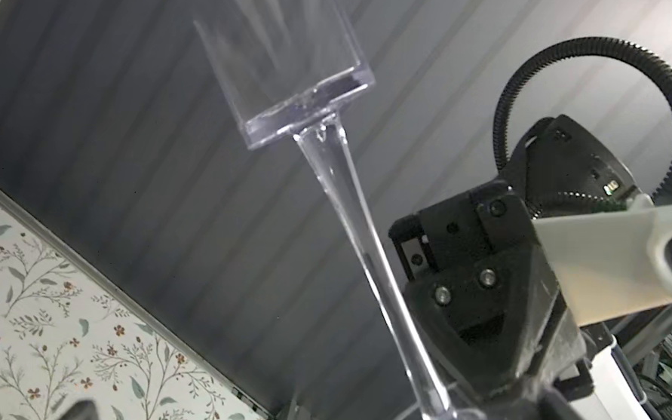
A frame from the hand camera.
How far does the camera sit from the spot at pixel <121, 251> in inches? 32.2
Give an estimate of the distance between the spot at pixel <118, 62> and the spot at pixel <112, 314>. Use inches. 13.4
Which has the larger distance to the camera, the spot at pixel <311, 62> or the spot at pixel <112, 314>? spot at pixel <112, 314>
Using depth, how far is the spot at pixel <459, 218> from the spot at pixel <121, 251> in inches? 27.5
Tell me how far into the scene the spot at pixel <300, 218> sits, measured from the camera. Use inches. 30.0
